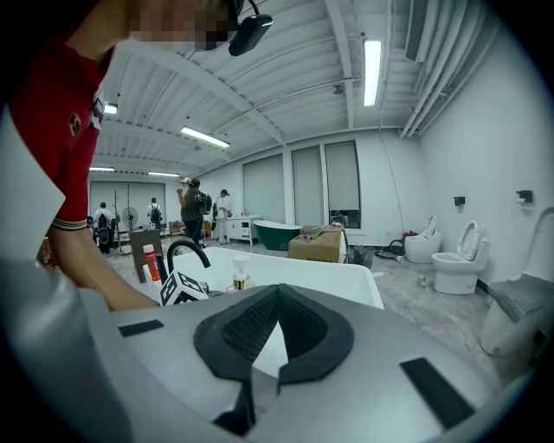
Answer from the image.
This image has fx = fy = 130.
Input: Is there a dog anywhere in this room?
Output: No, none is visible.
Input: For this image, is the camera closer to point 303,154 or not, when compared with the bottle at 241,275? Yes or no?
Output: No.
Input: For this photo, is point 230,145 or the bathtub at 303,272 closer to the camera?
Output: The closer one is the bathtub at 303,272.
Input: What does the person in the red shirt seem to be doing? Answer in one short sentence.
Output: They seem to be handling items in or around a white bathtub.
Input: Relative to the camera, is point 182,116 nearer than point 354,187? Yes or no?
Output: Yes.
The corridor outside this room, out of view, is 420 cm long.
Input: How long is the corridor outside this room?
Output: 420 cm
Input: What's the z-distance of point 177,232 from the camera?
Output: It's roughly 512 centimetres from the lens.
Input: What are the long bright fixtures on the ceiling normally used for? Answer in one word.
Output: Lighting
